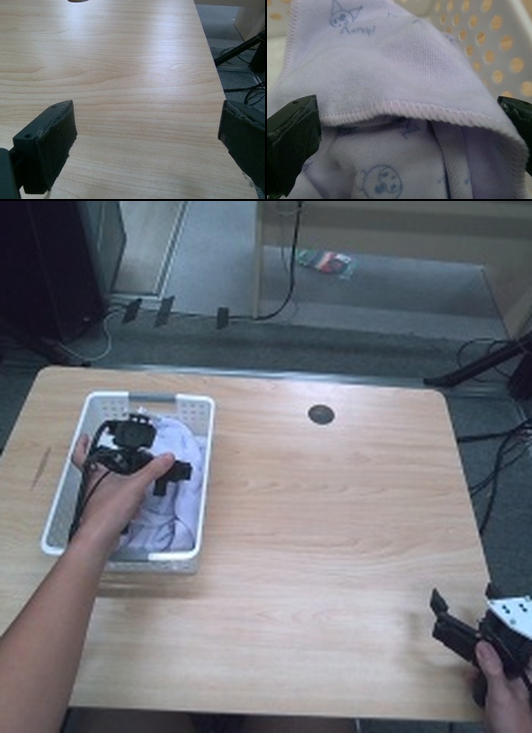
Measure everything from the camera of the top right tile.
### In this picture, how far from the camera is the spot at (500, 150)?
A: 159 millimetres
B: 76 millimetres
B

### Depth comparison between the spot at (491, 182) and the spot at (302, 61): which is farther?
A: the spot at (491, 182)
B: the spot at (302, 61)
B

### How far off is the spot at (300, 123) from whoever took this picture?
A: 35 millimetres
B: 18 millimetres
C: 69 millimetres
C

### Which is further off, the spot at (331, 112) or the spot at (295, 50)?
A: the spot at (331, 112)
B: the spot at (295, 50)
B

